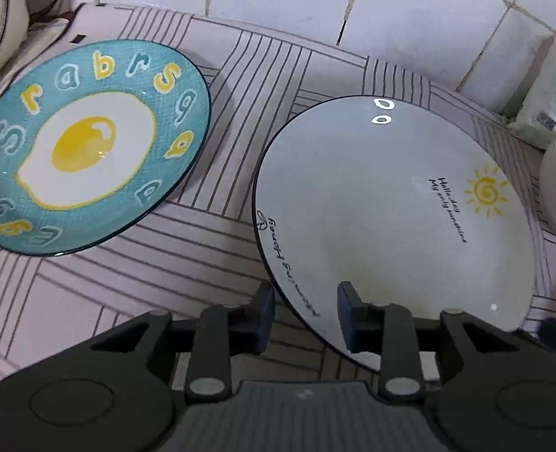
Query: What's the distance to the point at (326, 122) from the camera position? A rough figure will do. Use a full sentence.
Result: In this image, the depth of the point at (326, 122) is roughly 20 cm.
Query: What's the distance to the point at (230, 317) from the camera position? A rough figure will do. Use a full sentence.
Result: In this image, the depth of the point at (230, 317) is roughly 10 cm.
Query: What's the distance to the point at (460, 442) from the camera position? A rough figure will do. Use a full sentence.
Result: In this image, the depth of the point at (460, 442) is roughly 4 cm.
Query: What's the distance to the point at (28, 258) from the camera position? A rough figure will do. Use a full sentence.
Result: In this image, the depth of the point at (28, 258) is roughly 17 cm.
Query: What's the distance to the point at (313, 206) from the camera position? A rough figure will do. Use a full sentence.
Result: In this image, the depth of the point at (313, 206) is roughly 19 cm.
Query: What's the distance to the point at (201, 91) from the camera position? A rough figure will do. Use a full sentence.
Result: In this image, the depth of the point at (201, 91) is roughly 21 cm.
